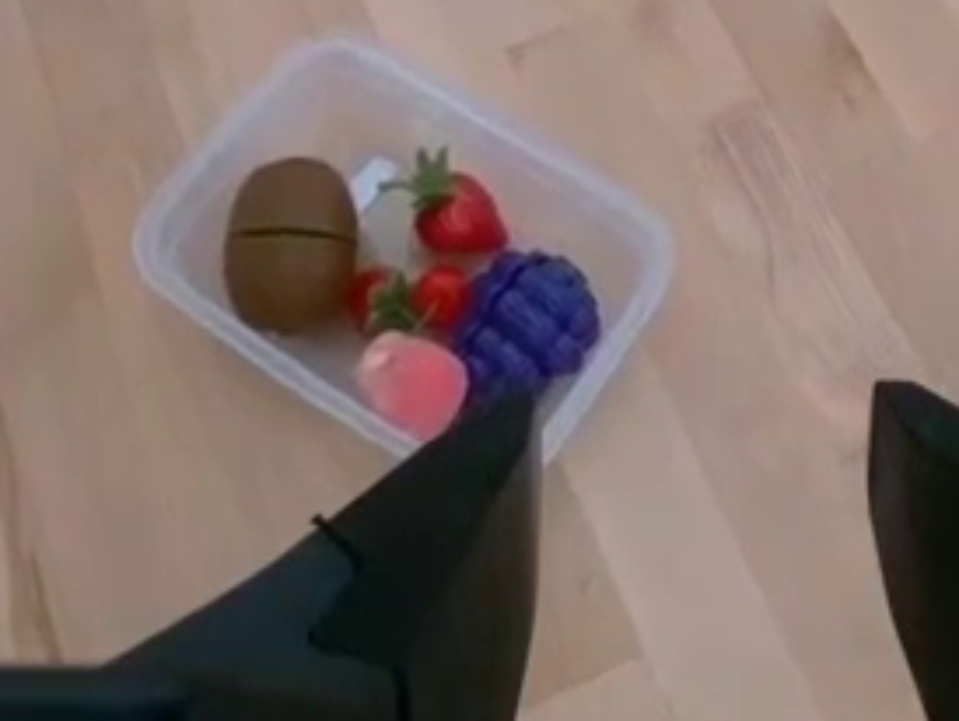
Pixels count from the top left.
Operator: To slide the brown round toy fruit at <292, 239> toward the centre of the photo, which side of it should you push on, left or right?
Robot: left
Operator: If a wiper moved rightward across the whole photo, which would it pass later, the red toy strawberry at <456, 211> or the brown round toy fruit at <292, 239>?
Robot: the red toy strawberry
Operator: Scanning the photo from top to bottom, which of the brown round toy fruit at <292, 239> or the pink toy fruit at <407, 379> would you reach first?
Robot: the brown round toy fruit
